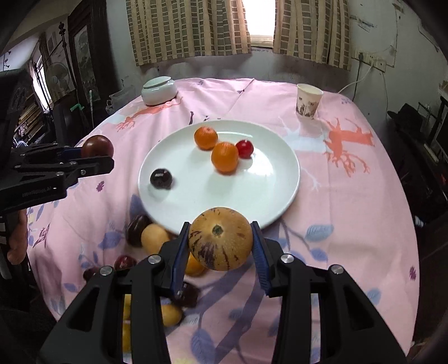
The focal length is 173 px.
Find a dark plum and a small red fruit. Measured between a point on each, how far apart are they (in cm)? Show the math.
Dark plum: pixel (160, 178), depth ~ 25.0 cm
Small red fruit: pixel (244, 149), depth ~ 28.5 cm
Difference across the image ~ 14.1 cm
Depth difference = 28.5 - 25.0 = 3.5 cm
Total distance = sqrt(difference across the image**2 + depth difference**2) = sqrt(14.1**2 + 3.5**2) = 14.5 cm
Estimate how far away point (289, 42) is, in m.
0.67
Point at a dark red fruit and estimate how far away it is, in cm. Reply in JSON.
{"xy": [97, 146], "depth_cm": 14.4}
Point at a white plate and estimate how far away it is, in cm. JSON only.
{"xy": [266, 196], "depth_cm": 24.1}
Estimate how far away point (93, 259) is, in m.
0.19
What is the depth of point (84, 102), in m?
1.25
